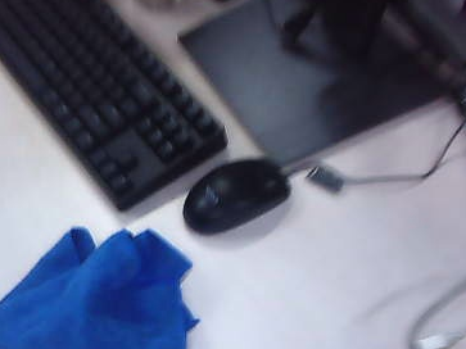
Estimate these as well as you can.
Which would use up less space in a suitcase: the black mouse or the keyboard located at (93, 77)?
the black mouse
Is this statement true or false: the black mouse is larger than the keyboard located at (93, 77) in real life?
false
